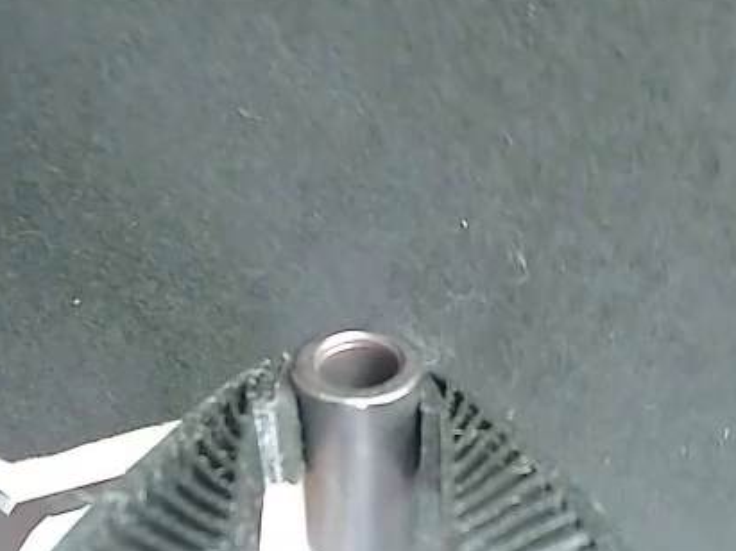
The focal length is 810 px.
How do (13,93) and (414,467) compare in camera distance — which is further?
(13,93)

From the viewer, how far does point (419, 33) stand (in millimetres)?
231

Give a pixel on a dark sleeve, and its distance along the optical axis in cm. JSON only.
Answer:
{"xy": [359, 462], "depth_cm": 12.2}

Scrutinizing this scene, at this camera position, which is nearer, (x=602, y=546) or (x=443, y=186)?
(x=602, y=546)

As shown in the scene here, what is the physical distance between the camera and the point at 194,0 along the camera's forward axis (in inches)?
8.90

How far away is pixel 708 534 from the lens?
0.920ft

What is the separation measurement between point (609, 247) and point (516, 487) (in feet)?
0.539

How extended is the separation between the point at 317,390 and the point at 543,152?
147 mm

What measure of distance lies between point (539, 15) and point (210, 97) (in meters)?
0.097

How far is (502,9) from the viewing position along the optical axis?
0.230m

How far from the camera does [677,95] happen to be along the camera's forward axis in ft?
0.783

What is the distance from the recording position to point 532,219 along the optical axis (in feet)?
0.812

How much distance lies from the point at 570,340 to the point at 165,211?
0.132m

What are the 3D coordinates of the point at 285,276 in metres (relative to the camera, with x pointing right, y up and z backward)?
(-0.025, 0.000, -0.249)

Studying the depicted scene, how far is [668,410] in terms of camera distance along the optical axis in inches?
10.52

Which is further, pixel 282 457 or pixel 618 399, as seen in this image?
pixel 618 399

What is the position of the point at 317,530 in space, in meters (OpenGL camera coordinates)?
(-0.008, -0.042, -0.134)

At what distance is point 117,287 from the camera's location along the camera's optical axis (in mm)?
247
